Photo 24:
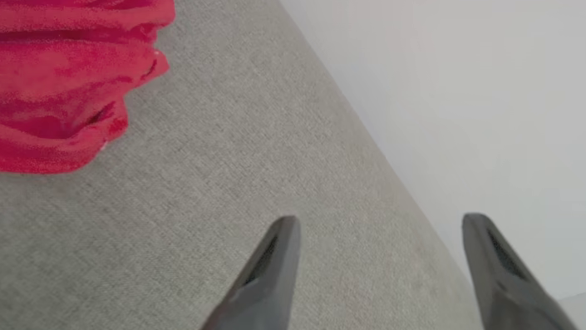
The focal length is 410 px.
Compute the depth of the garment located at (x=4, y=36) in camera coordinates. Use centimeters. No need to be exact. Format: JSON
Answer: {"result_cm": 15}
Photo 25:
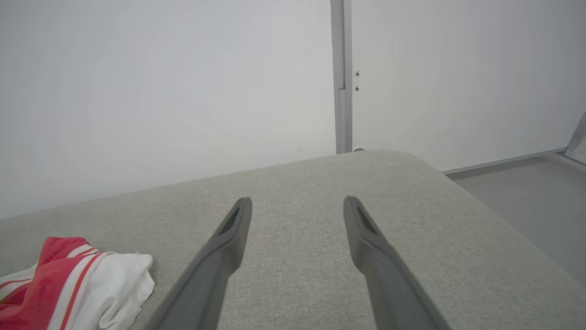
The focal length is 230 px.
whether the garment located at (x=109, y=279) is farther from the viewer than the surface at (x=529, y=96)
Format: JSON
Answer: {"result": false}
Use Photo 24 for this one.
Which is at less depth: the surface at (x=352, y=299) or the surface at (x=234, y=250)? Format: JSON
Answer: {"result": "surface at (x=234, y=250)"}
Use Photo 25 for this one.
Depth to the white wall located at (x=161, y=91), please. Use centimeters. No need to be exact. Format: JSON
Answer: {"result_cm": 52}
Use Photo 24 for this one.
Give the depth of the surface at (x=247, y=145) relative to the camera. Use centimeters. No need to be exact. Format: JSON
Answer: {"result_cm": 25}
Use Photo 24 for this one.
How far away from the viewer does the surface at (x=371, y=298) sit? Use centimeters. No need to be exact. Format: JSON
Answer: {"result_cm": 27}
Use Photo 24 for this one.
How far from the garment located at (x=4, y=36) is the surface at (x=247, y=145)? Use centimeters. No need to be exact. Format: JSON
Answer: {"result_cm": 12}
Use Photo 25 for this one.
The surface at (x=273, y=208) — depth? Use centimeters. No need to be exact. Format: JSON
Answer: {"result_cm": 34}
